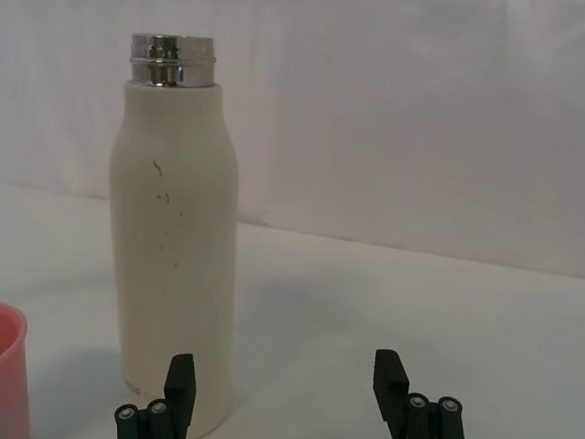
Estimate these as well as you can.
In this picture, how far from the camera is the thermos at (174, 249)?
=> I'd estimate 21.8 cm.
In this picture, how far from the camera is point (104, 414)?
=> I'd estimate 27.8 cm.
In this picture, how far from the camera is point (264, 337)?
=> I'd estimate 36.8 cm.
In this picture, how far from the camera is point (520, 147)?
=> I'd estimate 47.4 cm.
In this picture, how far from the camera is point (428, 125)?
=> I'd estimate 48.5 cm.
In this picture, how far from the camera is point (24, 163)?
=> I'd estimate 61.2 cm.
